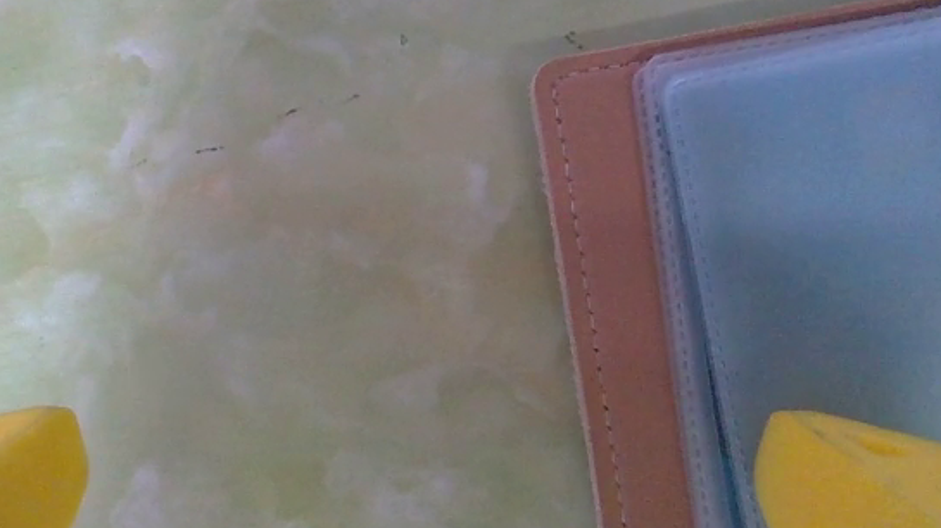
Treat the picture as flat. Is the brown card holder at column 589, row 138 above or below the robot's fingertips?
above

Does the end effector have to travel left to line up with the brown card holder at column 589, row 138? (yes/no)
no

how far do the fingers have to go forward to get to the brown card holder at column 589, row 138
roughly 1.0in

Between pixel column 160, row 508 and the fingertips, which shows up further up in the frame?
the fingertips

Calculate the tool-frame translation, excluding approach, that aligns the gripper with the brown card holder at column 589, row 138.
right 1.0in, then up 1.1in

